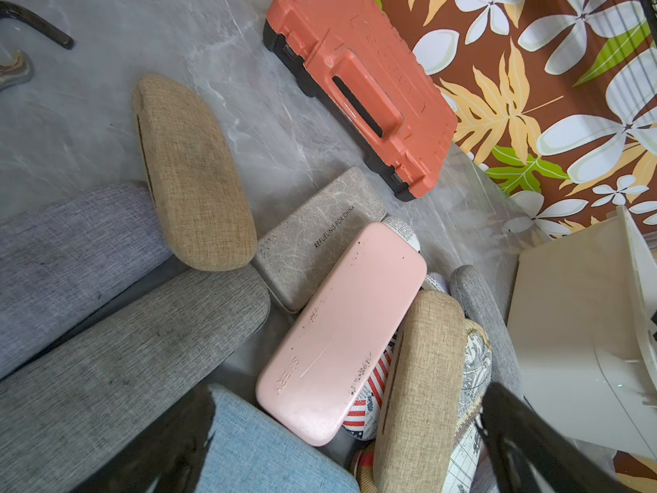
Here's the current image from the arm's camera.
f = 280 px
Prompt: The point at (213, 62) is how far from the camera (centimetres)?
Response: 28.4

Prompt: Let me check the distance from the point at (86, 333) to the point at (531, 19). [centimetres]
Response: 60.2

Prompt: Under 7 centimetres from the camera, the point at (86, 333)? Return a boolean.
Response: false

